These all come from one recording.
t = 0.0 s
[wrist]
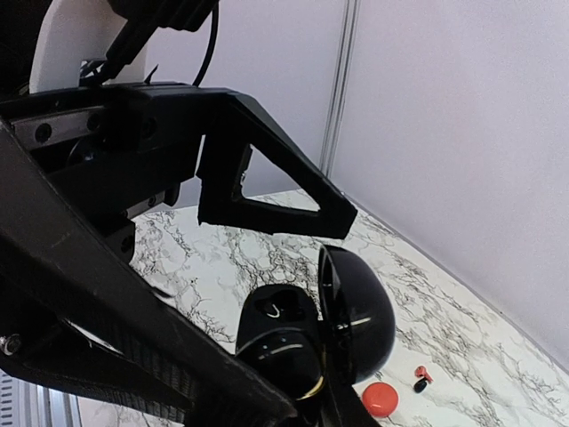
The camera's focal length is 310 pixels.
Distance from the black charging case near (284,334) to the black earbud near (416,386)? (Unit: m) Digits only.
0.398
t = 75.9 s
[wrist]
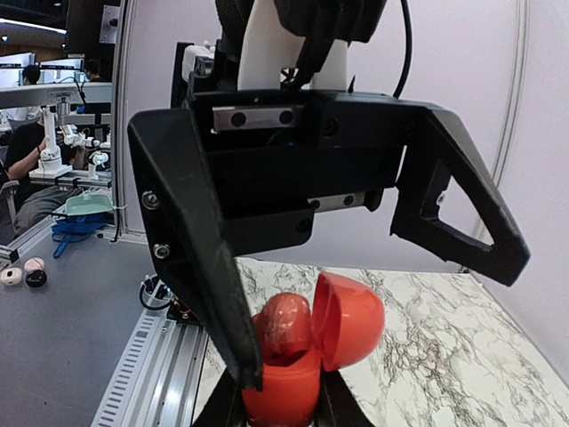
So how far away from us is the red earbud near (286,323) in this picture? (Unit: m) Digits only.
0.078
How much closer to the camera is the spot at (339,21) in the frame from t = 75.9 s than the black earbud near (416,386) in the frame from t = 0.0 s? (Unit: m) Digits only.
0.261
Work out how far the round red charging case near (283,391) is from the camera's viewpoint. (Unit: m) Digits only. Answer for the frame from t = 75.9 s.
0.062
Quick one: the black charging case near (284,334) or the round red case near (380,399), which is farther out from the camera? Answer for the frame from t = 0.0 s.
round red case
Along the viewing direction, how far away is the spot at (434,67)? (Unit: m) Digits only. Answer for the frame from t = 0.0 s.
0.571
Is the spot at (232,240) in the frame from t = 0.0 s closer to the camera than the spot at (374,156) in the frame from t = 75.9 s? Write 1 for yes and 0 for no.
0
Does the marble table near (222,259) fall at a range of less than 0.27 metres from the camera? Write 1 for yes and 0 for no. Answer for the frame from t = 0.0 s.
0
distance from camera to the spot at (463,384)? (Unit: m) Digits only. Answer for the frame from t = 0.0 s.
0.350
